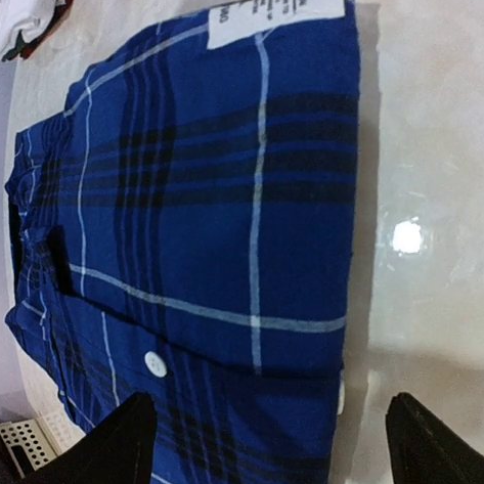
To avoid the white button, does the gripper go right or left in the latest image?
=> right
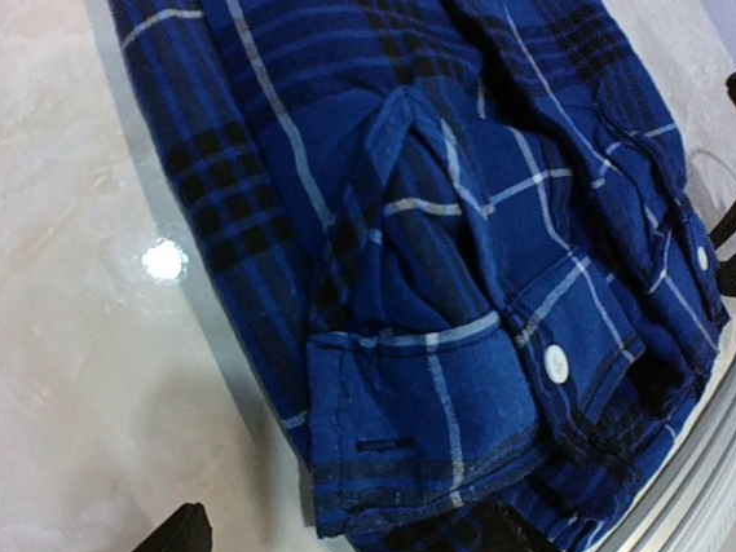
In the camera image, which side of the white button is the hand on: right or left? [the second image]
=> left
